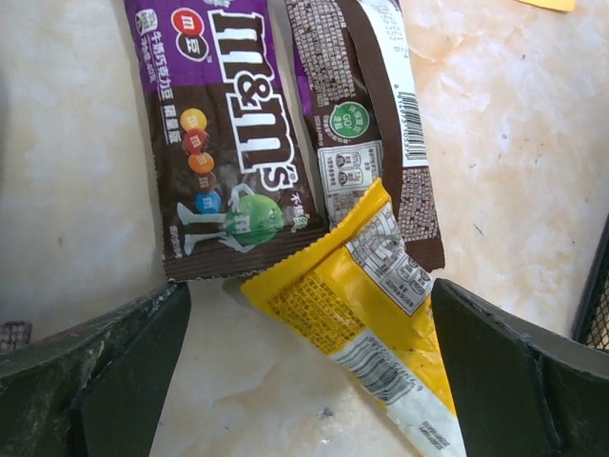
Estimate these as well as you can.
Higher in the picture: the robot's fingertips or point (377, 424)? the robot's fingertips
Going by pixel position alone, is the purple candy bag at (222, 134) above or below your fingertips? above
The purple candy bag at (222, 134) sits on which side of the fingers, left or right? left
